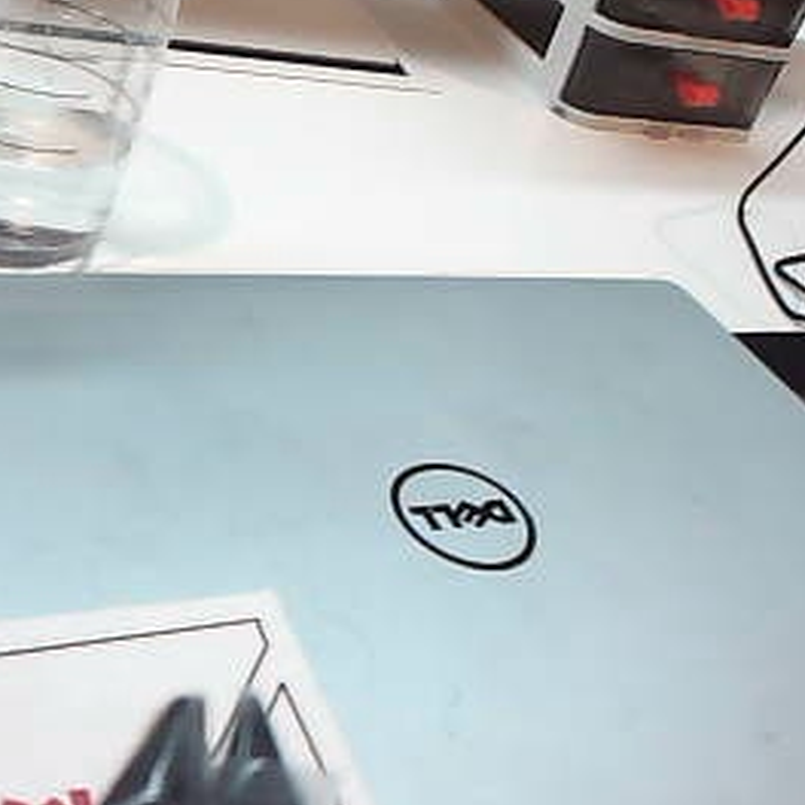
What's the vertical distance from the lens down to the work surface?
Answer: The camera is 0.239 m above the work surface.
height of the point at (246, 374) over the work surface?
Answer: Relative to the work surface, the height of the point at (246, 374) is 0.022 m.
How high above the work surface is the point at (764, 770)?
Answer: Relative to the work surface, the height of the point at (764, 770) is 0.020 m.
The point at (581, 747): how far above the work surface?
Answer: Measured up from the work surface, the point at (581, 747) is at 0.021 m.
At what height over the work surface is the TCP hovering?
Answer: The fingertips are 0.163 m off the work surface.
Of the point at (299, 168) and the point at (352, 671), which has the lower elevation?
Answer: Of the point at (299, 168) and the point at (352, 671), the point at (299, 168) is lower.
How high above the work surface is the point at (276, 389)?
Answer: The point at (276, 389) is 0.021 m above the work surface.
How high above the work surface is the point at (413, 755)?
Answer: Measured up from the work surface, the point at (413, 755) is at 0.021 m.
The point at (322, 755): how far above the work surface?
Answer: Relative to the work surface, the height of the point at (322, 755) is 0.021 m.
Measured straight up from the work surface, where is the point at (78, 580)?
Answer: The point at (78, 580) is 0.021 m above the work surface.
